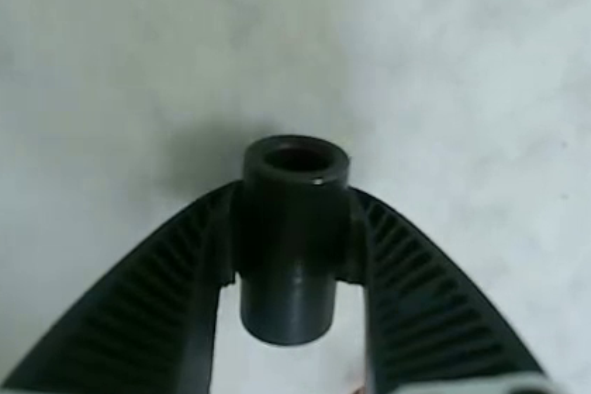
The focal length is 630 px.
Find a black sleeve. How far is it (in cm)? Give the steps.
Position in the image: (296, 246)
Edges: (296, 135), (296, 345)
Apparent span = 345 - 135 = 210 px
Actual span ≈ 4.2 cm
Distance from the camera = focal length · actual span / apparent span = 630 · 4.2 / 210 = 12.6 cm
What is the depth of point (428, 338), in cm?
8.8
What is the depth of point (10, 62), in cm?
12.3
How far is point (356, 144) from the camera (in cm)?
13.5
